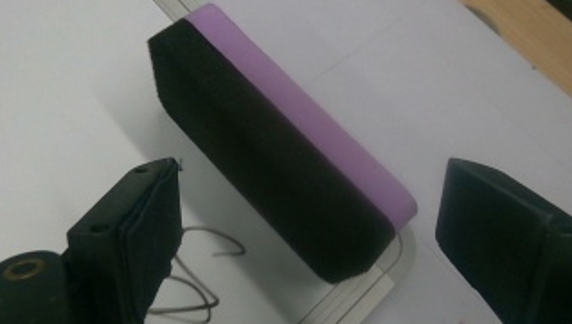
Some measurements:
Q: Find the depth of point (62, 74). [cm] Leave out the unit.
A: 17.6
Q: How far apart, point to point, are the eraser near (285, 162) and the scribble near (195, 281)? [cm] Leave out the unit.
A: 6.4
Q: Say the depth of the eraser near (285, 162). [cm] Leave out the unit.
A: 12.5
